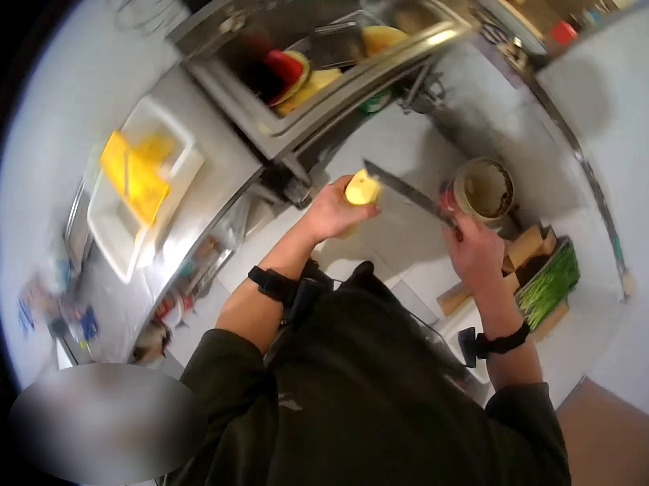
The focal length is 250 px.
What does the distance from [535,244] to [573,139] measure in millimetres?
585

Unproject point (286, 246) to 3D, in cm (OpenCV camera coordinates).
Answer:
(-5.6, 0.4, 35.9)

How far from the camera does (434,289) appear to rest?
125.5 centimetres

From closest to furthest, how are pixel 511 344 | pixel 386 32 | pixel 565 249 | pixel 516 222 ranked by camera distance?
pixel 511 344 → pixel 386 32 → pixel 565 249 → pixel 516 222

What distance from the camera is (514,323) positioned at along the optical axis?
0.285m

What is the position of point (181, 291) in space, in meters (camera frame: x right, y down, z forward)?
(-0.699, 0.222, 1.041)

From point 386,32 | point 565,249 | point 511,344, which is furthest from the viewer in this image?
point 565,249

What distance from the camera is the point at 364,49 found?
69.8cm

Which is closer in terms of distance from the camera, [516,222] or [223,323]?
[223,323]

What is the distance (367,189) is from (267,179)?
707mm

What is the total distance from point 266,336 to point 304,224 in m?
0.170

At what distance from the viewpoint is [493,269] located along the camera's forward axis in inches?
11.57

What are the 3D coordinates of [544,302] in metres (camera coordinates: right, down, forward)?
(1.113, 0.317, 0.884)

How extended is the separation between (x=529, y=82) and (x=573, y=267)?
3.318 ft

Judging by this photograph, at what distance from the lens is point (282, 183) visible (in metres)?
1.053

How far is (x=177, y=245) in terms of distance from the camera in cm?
60.8

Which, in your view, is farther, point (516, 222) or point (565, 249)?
point (516, 222)

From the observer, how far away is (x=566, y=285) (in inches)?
33.09

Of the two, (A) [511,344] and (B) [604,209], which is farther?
(B) [604,209]

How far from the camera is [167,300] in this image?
3.252 feet

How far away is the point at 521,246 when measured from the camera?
0.889m

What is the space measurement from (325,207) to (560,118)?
86.4 centimetres

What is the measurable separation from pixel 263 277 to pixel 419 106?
1.323m
